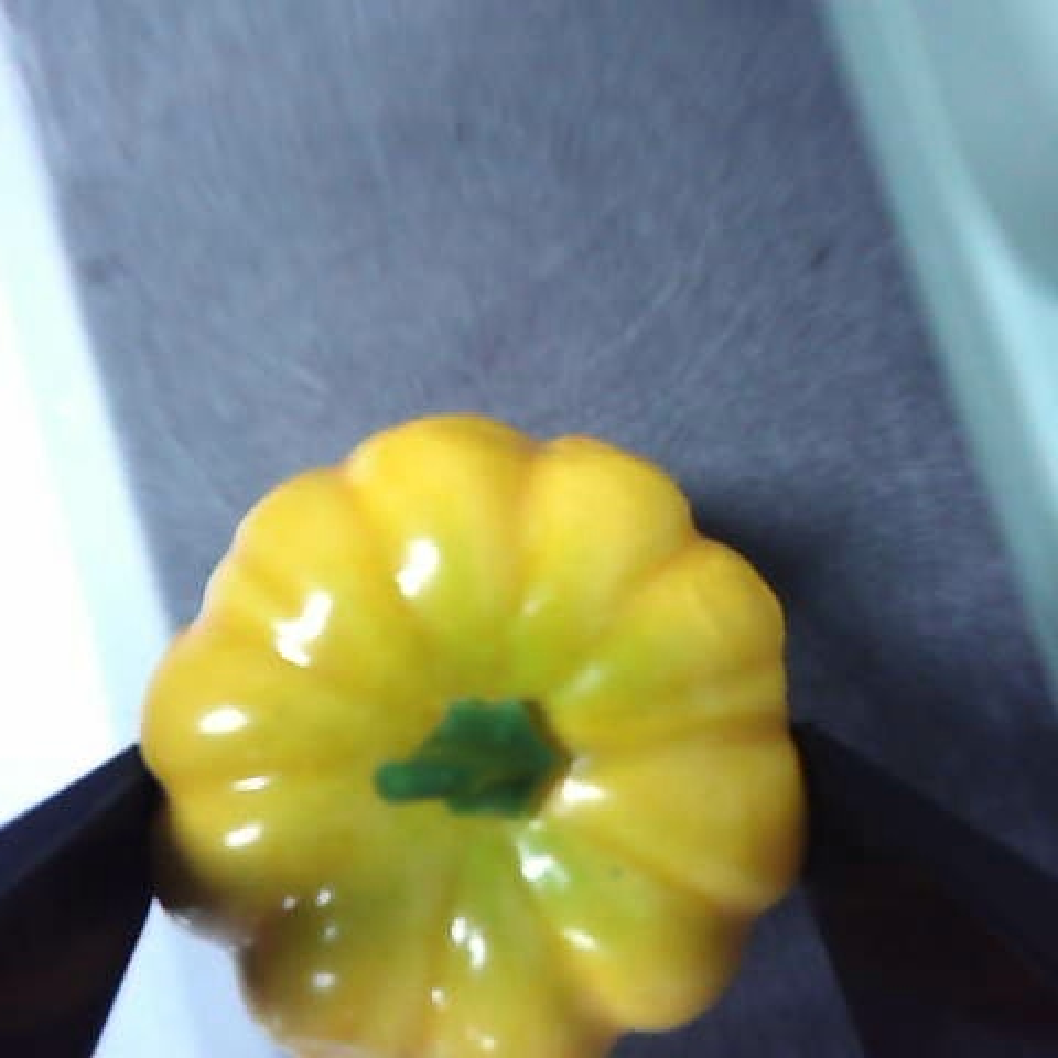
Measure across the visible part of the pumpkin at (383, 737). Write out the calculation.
Physical span ≈ 6.7 cm
Opposite edges: (144, 737), (790, 737)
Apparent span = 790 - 144 = 646 px
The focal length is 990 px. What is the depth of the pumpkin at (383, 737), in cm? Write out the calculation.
Distance = focal length × physical span / apparent span = 990 × 6.7 / 646 = 10.3 cm
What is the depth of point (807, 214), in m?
0.188
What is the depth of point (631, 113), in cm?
19.5
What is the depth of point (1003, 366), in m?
0.130
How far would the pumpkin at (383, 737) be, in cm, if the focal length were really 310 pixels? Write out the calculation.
Distance = focal length × physical span / apparent span = 310 × 6.7 / 646 = 3.2 cm
